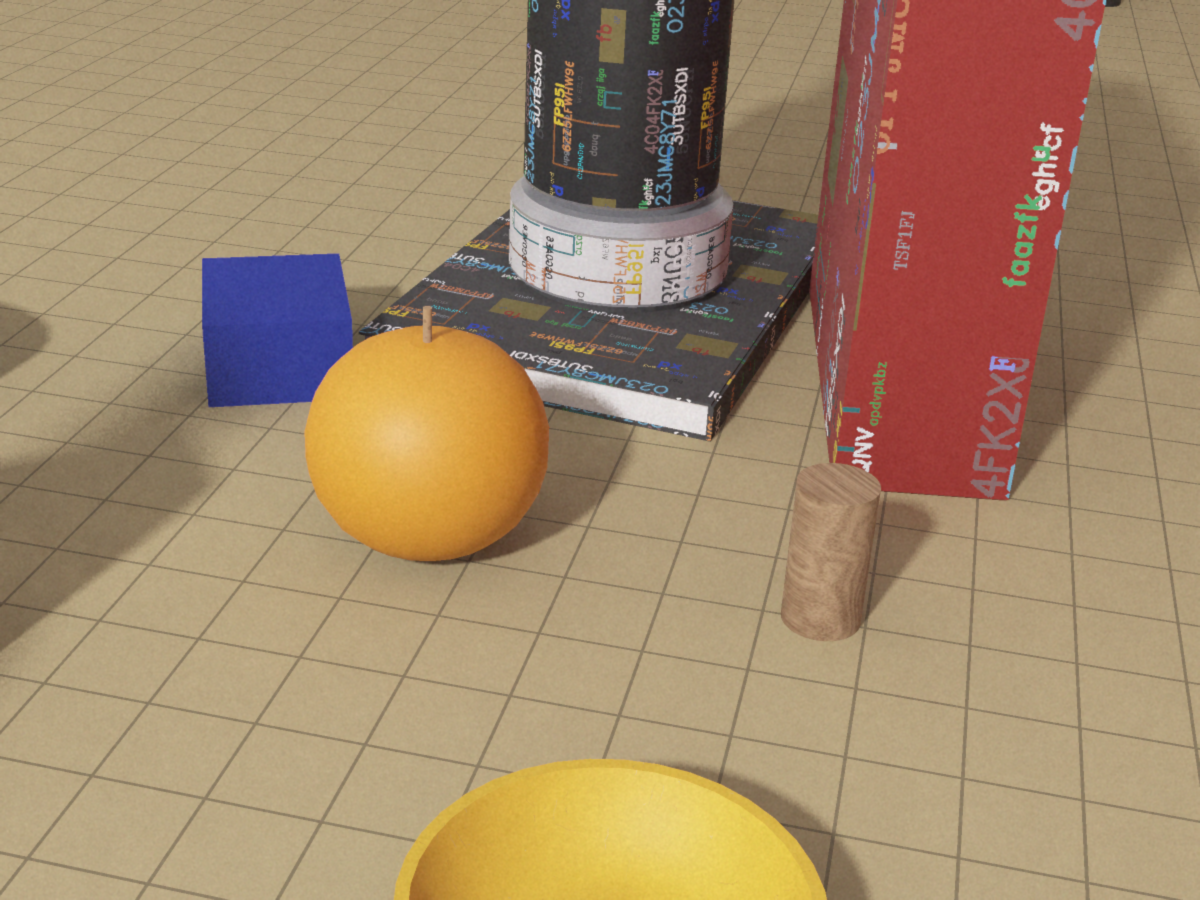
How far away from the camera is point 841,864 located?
0.37m

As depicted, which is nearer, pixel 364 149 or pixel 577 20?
pixel 577 20

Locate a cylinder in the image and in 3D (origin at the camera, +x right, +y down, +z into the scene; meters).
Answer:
(829,551), at (0.061, 0.027, 0.433)

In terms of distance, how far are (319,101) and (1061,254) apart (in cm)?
39.1

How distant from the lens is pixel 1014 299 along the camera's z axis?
48.5 centimetres

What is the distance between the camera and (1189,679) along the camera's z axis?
1.441 feet

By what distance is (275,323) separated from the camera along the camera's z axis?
0.54 metres

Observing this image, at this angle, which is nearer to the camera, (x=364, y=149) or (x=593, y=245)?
(x=593, y=245)

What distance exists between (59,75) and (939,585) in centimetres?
60.8

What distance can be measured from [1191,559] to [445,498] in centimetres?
22.9

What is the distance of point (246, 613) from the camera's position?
44.6 cm

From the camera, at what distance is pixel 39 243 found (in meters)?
0.67

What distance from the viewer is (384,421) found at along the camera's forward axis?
0.43 m

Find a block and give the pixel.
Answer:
[272,327]

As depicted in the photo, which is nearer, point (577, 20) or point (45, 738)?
point (45, 738)

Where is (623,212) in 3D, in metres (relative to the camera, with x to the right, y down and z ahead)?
(0.008, -0.086, 0.584)

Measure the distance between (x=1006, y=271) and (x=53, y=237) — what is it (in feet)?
1.31

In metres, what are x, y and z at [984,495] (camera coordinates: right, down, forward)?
(0.123, 0.015, 0.518)

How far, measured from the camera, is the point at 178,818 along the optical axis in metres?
0.37
